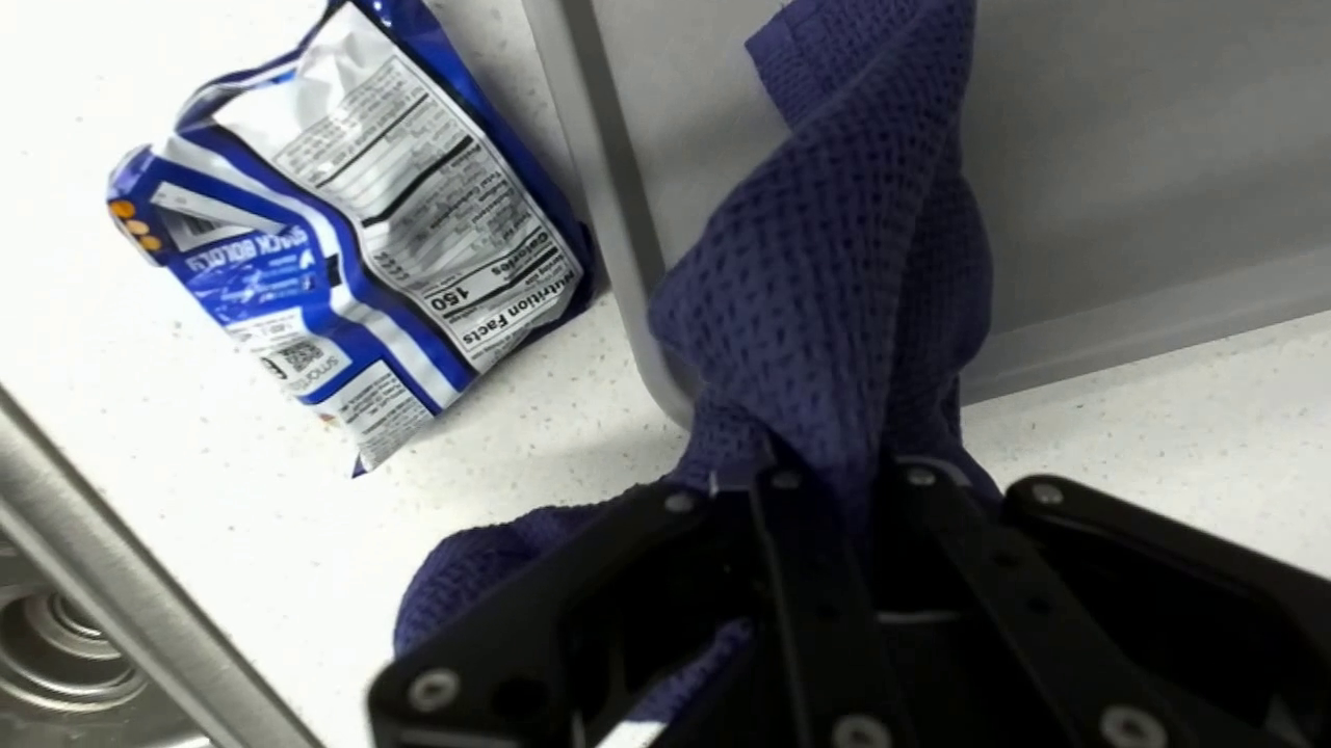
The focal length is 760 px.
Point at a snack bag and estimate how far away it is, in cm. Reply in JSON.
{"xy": [385, 209], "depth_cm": 21.1}
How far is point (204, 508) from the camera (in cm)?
32.3
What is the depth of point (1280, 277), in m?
0.312
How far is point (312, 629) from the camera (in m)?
0.358
